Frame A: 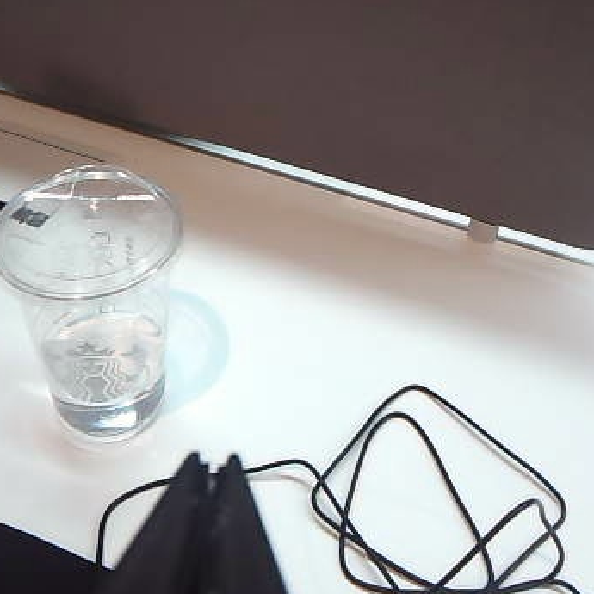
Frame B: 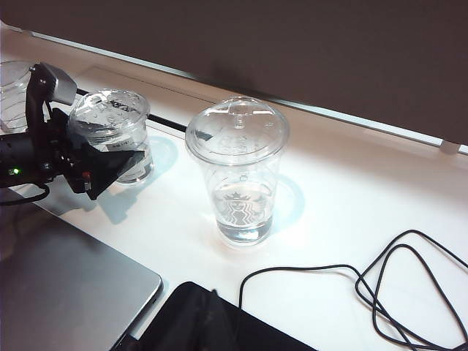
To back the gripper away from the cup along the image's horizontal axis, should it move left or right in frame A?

right

